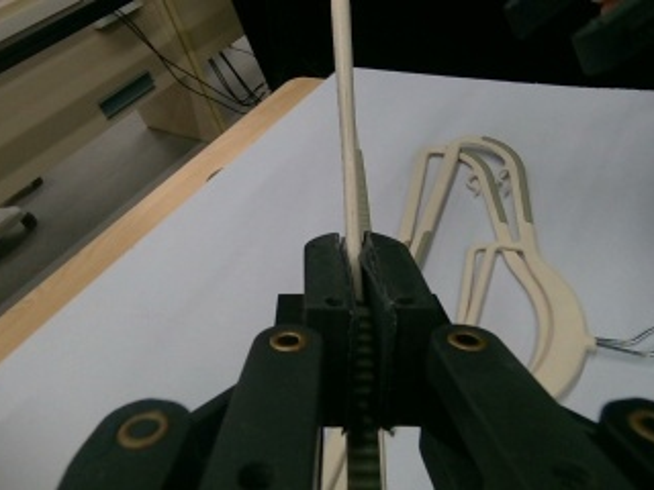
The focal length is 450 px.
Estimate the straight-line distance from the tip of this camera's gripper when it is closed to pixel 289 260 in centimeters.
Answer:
29.1

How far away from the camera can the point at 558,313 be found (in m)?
0.305

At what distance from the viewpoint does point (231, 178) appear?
0.515 meters

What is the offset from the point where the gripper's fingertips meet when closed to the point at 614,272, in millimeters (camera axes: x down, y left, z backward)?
(12, -197, -206)

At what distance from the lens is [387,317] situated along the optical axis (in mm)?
80

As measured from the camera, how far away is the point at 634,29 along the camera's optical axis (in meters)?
0.208

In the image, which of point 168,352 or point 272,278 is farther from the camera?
point 272,278

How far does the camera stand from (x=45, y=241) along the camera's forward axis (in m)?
1.622

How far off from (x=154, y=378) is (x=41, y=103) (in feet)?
4.231

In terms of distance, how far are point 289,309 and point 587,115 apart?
464mm

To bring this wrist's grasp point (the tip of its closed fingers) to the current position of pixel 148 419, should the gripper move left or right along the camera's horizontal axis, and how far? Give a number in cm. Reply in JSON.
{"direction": "left", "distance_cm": 2.8}

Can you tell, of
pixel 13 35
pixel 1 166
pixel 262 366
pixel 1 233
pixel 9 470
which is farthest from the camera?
pixel 1 233

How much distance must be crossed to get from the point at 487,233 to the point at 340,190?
0.496 feet

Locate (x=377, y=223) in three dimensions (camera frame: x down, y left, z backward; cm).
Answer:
(-2.0, -4.5, -40.9)

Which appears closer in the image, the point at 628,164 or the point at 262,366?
the point at 262,366

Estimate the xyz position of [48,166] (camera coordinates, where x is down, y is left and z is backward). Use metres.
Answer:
(-0.248, 0.878, -1.349)

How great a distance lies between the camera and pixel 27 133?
1.272 meters

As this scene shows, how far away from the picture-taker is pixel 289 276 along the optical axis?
1.271ft

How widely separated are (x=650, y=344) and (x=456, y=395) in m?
0.285

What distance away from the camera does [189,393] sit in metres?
0.327

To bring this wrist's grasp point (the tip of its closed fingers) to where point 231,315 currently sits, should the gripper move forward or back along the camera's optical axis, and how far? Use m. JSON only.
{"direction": "forward", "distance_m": 0.257}

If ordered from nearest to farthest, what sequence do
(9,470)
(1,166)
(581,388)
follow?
(581,388) → (9,470) → (1,166)

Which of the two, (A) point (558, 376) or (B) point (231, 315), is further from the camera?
(B) point (231, 315)

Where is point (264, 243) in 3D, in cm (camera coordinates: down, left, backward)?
(-0.1, 6.0, -42.4)

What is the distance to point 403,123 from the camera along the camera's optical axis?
1.685 ft

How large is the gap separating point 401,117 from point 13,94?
48.46 inches

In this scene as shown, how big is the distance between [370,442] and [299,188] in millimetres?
408
